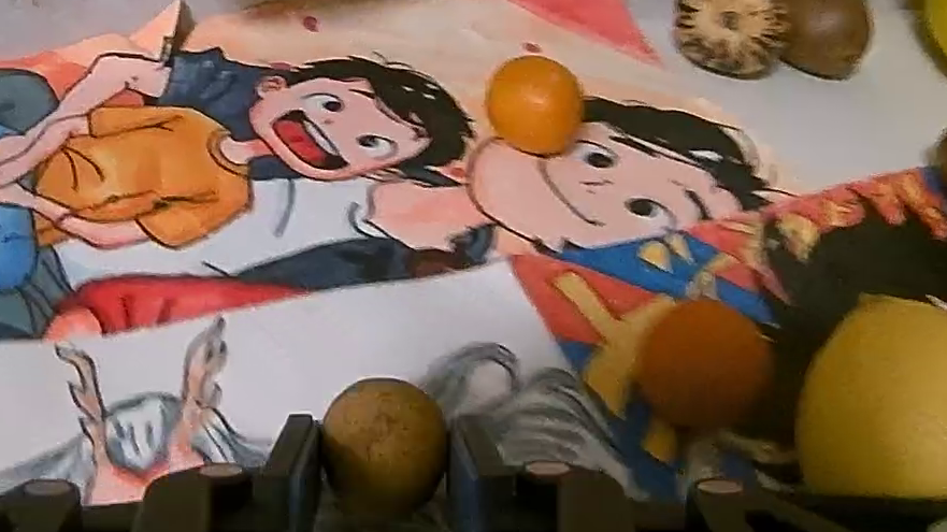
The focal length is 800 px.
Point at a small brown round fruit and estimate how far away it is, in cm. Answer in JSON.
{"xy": [384, 431], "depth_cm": 14.0}
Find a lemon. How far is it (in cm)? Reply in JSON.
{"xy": [909, 407], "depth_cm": 13.1}
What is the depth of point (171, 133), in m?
0.266
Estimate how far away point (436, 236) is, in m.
0.239
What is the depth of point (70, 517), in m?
0.091
